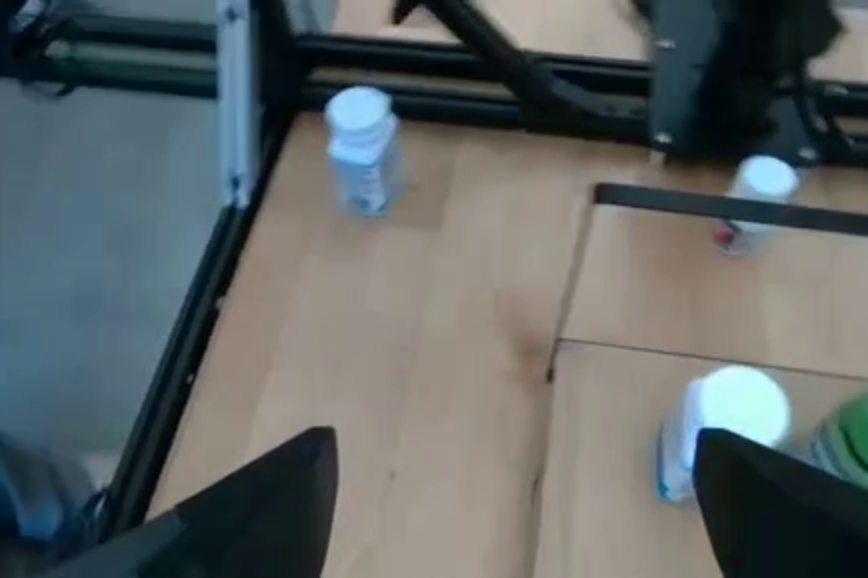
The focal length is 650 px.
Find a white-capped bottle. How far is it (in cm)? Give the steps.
Pixel: (361, 117)
Edges: (358, 86), (367, 214)
Apparent span = sqrt((367 - 358)^2 + (214 - 86)^2) = 128 px
Physical span: about 9.2 cm
Distance from the camera = focal length * physical span / apparent span = 650 * 9.2 / 128 = 46.7 cm
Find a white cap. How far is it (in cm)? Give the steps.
Pixel: (765, 183)
Edges: (737, 179), (797, 179)
Apparent span = 797 - 737 = 60 px
Physical span: about 3.8 cm
Distance from the camera = focal length * physical span / apparent span = 650 * 3.8 / 60 = 41.2 cm
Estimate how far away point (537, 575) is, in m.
0.34
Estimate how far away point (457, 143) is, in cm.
52.9
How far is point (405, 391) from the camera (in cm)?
43.1
